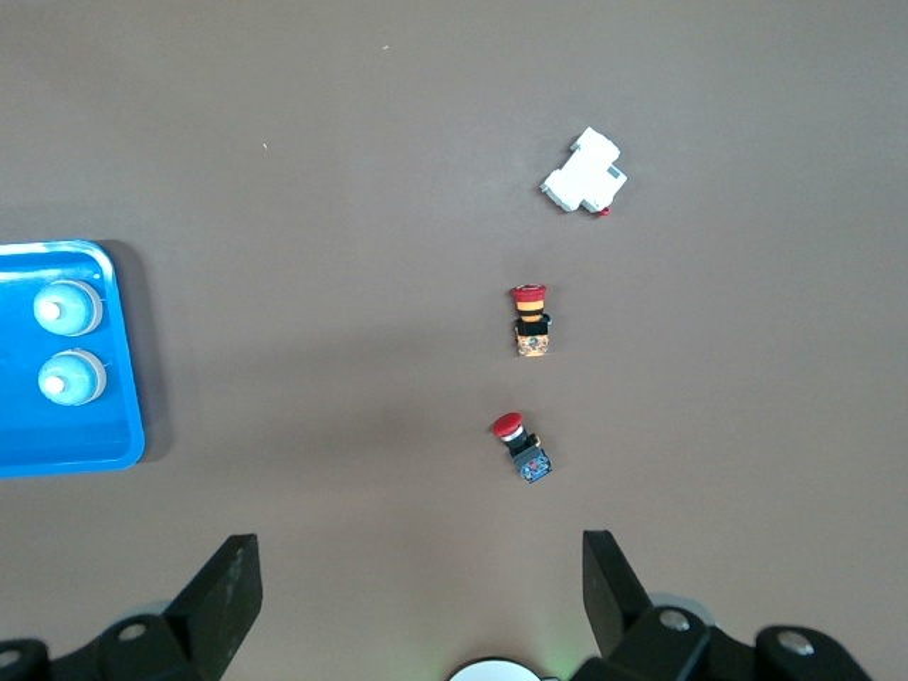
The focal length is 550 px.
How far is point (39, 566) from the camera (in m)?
0.690
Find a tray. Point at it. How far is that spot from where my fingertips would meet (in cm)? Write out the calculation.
Where the fingertips would meet: at (421, 542), depth ~ 16.4 cm
Tray: at (48, 439), depth ~ 65.6 cm
Ahead = object depth - fingertip depth = 65.6 - 16.4 = 49.2 cm
Right of the fingertips ~ -48.2 cm
Down from the fingertips ~ 5.7 cm
Straight-line distance = sqrt(ahead**2 + right**2 + down**2) = sqrt(49.2**2 + (-48.2)**2 + 5.7**2) = 69.1 cm
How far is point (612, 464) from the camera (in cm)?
66.5
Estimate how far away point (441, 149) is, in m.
0.600
